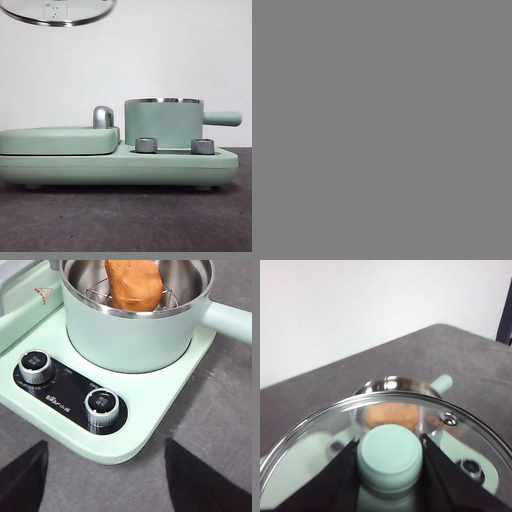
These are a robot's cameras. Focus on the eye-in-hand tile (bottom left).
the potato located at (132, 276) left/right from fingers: 2.8 centimetres right
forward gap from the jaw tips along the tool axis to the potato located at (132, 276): 22.5 centimetres
